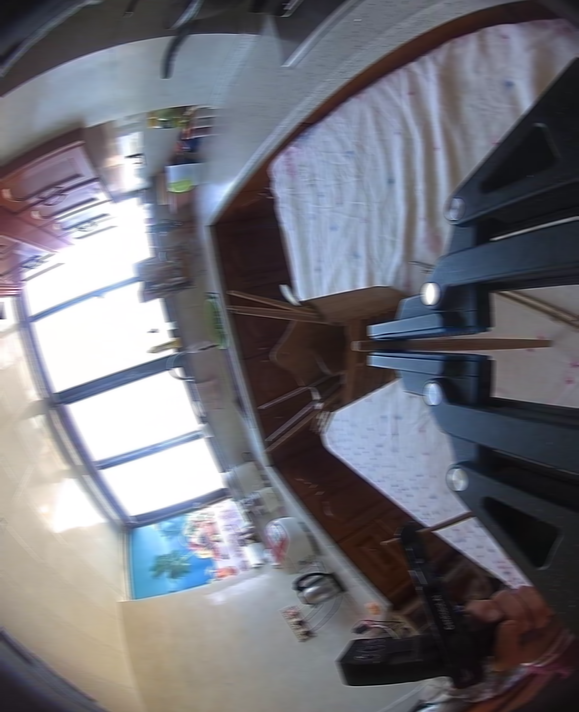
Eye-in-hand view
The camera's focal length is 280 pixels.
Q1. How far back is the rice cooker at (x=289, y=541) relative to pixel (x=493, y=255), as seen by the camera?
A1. It's 1116 mm farther away.

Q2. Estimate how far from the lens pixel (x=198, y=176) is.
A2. Approximately 1013 mm.

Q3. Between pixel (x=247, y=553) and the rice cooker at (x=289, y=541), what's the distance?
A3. roughly 681 mm

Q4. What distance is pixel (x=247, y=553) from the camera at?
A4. About 1576 mm.

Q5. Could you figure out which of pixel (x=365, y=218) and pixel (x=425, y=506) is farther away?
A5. Probably pixel (x=425, y=506).

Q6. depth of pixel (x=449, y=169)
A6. Maybe 217 mm.

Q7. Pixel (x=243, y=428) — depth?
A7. Around 1976 mm.

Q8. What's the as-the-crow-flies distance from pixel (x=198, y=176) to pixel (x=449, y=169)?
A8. 1156 mm

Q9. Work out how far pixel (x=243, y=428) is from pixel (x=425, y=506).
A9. 1671 mm

